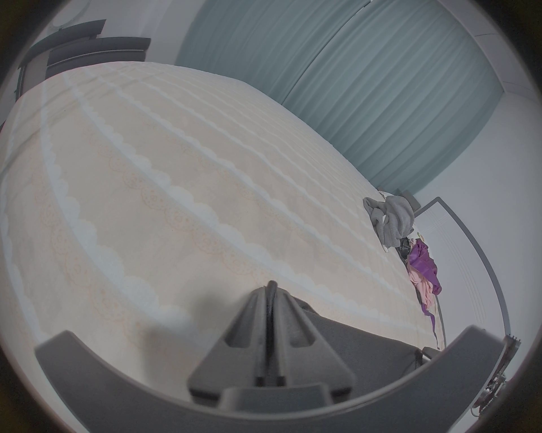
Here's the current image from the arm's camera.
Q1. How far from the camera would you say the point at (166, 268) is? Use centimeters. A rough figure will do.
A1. ~8 cm

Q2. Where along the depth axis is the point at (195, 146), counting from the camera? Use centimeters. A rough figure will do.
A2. ~16 cm

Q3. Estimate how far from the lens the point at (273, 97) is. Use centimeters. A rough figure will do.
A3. ~119 cm

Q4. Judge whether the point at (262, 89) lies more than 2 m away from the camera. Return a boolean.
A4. False

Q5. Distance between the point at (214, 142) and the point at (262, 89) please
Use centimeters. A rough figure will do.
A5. ~151 cm

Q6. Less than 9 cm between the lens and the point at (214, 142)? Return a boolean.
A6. False

